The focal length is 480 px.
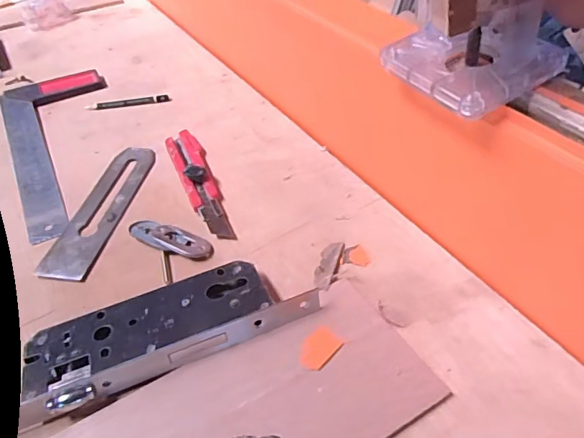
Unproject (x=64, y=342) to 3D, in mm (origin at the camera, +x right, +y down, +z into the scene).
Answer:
(-160, 87, 335)

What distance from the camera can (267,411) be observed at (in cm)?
30.2

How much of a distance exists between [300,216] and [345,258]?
0.217 ft

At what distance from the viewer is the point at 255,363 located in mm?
328

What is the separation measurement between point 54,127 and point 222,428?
43.8cm

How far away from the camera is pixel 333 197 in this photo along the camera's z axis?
0.459 metres

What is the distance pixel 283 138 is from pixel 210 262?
0.617 ft

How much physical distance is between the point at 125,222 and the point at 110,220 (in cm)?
1.7

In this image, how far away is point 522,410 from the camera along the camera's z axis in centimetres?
29.9

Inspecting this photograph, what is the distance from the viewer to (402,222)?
43.0 centimetres

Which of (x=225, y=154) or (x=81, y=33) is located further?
(x=81, y=33)

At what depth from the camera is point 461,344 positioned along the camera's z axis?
0.336m

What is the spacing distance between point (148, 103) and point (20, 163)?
0.164 metres

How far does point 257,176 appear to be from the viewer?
1.586ft

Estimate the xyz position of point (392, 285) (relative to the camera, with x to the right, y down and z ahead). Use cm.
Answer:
(7.9, 5.2, 37.7)

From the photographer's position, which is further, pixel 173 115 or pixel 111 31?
pixel 111 31

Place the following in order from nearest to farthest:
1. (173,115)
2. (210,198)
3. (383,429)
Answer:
(383,429) → (210,198) → (173,115)

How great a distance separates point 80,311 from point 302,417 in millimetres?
196

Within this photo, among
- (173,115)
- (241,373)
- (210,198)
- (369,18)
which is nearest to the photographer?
(241,373)

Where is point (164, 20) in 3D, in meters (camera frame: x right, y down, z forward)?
(-0.212, -0.330, 0.795)

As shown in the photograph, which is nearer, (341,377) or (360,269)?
(341,377)

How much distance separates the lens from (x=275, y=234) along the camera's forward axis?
426 mm

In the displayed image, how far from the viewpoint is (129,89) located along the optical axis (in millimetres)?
631
